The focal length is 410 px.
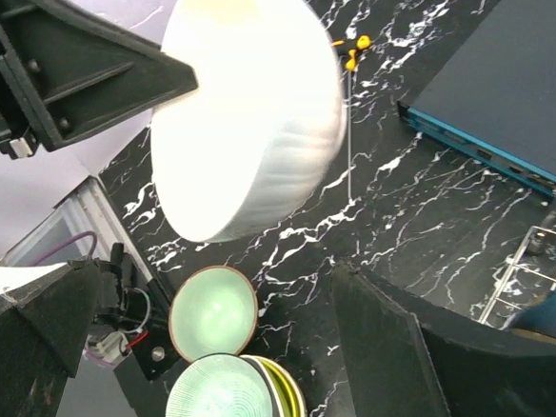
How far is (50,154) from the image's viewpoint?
65.7cm

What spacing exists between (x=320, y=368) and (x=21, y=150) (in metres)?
0.411

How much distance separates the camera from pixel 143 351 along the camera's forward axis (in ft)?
1.855

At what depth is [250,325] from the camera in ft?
1.583

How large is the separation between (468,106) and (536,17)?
133mm

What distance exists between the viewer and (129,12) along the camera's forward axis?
1.951ft

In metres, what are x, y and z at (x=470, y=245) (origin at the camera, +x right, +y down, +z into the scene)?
(0.215, 0.041, 0.486)

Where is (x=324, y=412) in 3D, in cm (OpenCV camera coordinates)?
(5.1, 23.0, 46.7)

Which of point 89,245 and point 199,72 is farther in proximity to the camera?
point 89,245

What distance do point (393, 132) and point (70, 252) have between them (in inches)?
22.07

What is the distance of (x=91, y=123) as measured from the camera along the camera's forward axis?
206 millimetres

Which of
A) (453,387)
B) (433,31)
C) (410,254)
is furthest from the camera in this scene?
(433,31)

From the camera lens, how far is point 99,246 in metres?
0.672

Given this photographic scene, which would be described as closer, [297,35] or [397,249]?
[297,35]

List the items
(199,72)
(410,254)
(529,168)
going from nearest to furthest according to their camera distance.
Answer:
(199,72), (529,168), (410,254)

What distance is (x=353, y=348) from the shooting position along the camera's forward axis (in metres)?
0.124

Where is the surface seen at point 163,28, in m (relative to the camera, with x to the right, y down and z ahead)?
(-0.184, -0.288, 0.646)

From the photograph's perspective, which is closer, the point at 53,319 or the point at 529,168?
the point at 53,319

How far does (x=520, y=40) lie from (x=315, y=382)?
1.522ft

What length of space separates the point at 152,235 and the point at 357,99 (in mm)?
371

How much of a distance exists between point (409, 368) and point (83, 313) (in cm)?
9.9

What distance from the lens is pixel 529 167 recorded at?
0.458 m

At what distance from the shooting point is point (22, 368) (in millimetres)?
88
